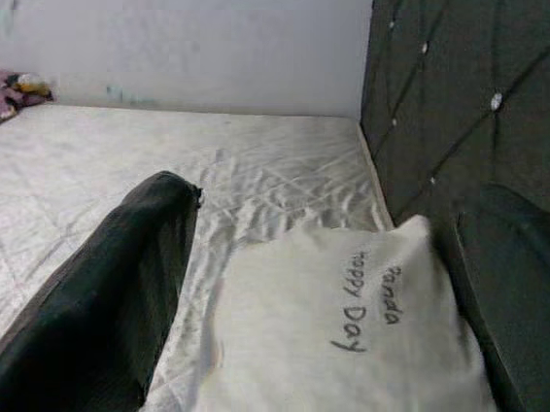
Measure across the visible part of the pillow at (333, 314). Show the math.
Actual size ≈ 27.8 cm
Edge pixels: (213, 314), (458, 315)
Size in the image = √((458 − 213)² + (315 − 314)²) = 245 px
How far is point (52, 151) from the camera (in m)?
1.022
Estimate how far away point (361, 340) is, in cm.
38.9
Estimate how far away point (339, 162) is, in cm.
101.1
